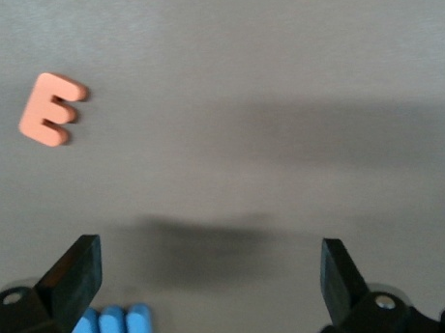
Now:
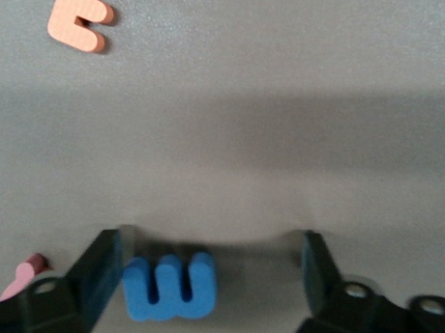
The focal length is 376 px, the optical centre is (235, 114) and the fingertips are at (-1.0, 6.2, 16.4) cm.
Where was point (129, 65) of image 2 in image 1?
[87, 153]
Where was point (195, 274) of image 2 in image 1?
[132, 323]
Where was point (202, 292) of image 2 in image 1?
out of view
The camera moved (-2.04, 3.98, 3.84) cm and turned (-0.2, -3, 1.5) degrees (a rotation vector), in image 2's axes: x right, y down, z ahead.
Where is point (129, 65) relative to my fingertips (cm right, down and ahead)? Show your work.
Match in image 1: (87, 153)
Lens distortion: small
Without the rotation = (87, 153) rotated by (0.2, 3, -1.5) degrees = (110, 154)
Parallax in y = 154 - 65 = 89 px
Pixels from centre = 154 - 114 = 40 px
Depth = (focal length * move down - pixels from centre * move ahead) / parallax = (376 * 3.98 - 40 * 3.84) / 89 = (1496.48 - 153.6) / 89 = 1342.88 / 89 = 15.1 cm
Right of the camera = (x - centre x) * depth / focal length = (129 - 235) * 15.1 / 376 = -4.3 cm
Down from the camera = (y - centre y) * depth / focal length = (65 - 114) * 15.1 / 376 = -2.0 cm
Offset = (right, down, depth) - fingertips = (-4.3, -2.0, 15.1) - (-1.0, 6.2, 16.4) = (-3.3, -8.2, -1.3) cm
Is that point where the fingertips would close? no
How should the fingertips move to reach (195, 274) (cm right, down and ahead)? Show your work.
Match in image 1: (132, 323)
Lens distortion: small
Without the rotation = (132, 323) rotated by (0.2, 3, -1.5) degrees = (158, 321)
Parallax in y = 321 - 274 = 47 px
Pixels from centre = 321 - 114 = 207 px
Depth = (focal length * move down - pixels from centre * move ahead) / parallax = (376 * 3.98 - 207 * 3.84) / 47 = (1496.48 - 794.88) / 47 = 701.6 / 47 = 14.9 cm
Right of the camera = (x - centre x) * depth / focal length = (195 - 235) * 14.9 / 376 = -1.6 cm
Down from the camera = (y - centre y) * depth / focal length = (274 - 114) * 14.9 / 376 = 6.3 cm
Offset = (right, down, depth) - fingertips = (-1.6, 6.3, 14.9) - (-1.0, 6.2, 16.4) = (-0.6, 0.1, -1.5) cm
Is that point where the fingertips would close? yes
